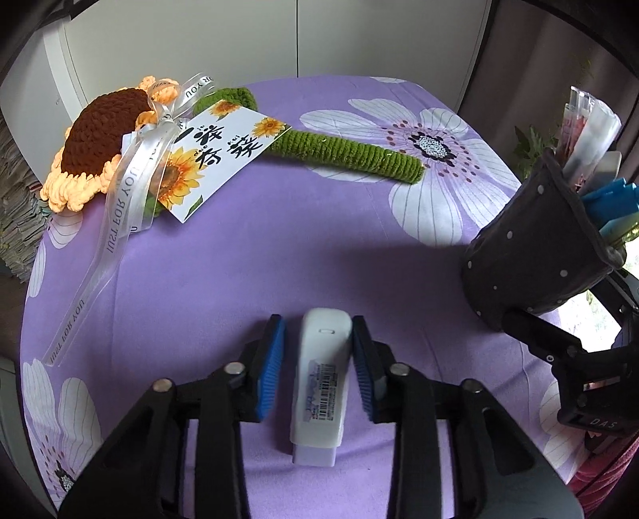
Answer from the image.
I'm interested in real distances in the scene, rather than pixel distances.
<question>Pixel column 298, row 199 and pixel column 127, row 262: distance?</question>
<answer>About 0.136 metres.</answer>
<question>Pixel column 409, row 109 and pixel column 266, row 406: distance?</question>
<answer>About 0.331 metres.</answer>
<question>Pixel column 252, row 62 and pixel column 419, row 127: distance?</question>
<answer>About 0.414 metres.</answer>
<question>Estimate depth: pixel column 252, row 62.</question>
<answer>About 0.388 metres.</answer>
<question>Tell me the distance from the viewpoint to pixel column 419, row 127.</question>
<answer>About 0.231 metres.</answer>
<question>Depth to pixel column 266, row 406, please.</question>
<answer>About 0.074 metres.</answer>
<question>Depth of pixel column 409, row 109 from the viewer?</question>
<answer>About 0.255 metres.</answer>
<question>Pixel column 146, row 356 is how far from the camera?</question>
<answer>About 0.109 metres.</answer>
